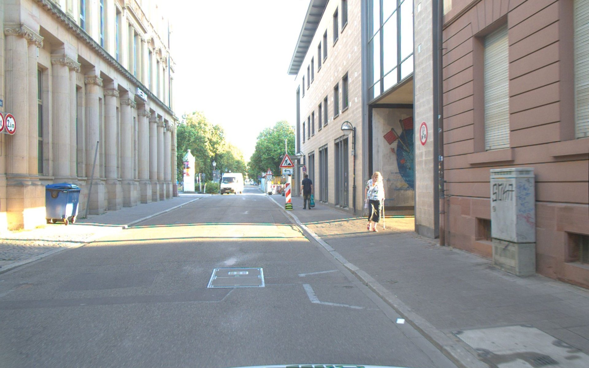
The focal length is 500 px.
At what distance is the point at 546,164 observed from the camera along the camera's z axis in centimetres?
734

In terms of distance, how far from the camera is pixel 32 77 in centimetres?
1583

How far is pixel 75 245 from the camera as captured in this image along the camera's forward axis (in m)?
12.9

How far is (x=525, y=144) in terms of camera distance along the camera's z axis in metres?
7.88

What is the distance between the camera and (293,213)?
930 inches

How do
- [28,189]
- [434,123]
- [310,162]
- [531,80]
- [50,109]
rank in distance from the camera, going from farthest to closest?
1. [310,162]
2. [50,109]
3. [28,189]
4. [434,123]
5. [531,80]

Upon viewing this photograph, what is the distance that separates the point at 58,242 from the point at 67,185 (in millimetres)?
4662

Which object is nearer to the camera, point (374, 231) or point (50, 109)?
point (374, 231)

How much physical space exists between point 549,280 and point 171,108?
42.3 meters

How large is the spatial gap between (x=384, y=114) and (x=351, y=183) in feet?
11.8

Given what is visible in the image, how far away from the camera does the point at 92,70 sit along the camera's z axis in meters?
22.3

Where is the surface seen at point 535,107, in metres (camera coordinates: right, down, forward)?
(3.63, -1.08, 7.62)

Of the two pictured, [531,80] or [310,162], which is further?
[310,162]

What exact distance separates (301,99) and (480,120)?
3430cm

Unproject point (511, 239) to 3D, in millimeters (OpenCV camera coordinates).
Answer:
(3287, 871, 7659)

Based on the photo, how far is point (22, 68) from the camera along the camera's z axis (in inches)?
597

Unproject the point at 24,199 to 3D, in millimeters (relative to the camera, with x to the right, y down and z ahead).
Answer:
(-8299, 524, 14932)

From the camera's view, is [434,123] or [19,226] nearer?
[434,123]

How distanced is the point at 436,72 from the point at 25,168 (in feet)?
40.4

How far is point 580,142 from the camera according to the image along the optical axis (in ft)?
21.3

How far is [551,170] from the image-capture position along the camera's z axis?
23.7 ft

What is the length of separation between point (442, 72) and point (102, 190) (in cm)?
1720

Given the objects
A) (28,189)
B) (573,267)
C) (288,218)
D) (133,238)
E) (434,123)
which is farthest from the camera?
(288,218)
